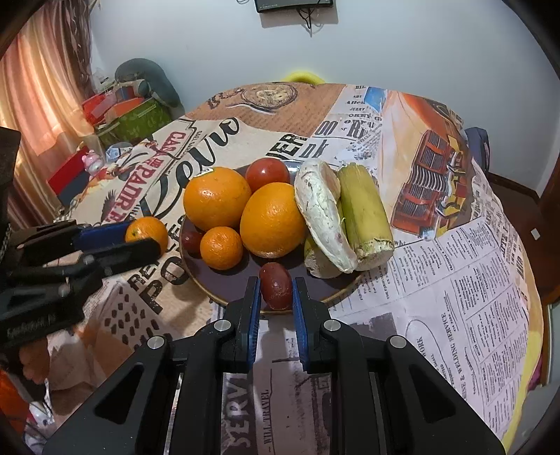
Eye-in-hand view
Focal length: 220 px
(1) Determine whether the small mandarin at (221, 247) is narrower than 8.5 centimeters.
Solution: Yes
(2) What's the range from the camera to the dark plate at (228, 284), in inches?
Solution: Approximately 7 inches.
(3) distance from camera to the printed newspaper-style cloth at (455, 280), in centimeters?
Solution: Around 14 centimeters.
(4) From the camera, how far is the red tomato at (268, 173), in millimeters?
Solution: It's about 215 millimeters away.
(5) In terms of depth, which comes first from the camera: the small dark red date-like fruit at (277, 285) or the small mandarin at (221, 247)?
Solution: The small dark red date-like fruit is closest.
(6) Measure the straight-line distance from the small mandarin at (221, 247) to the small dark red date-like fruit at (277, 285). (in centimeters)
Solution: 7 centimeters or so.
